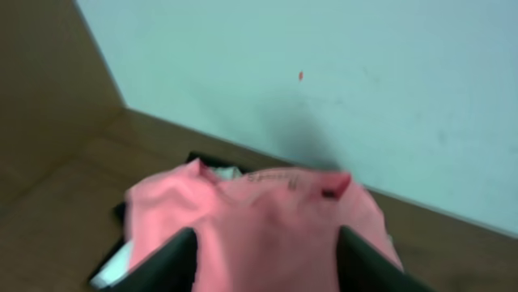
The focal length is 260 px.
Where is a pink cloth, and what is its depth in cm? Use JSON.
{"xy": [265, 221], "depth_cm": 25.6}
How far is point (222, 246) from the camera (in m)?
0.235
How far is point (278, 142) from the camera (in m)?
0.429
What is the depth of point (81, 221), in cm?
36.8
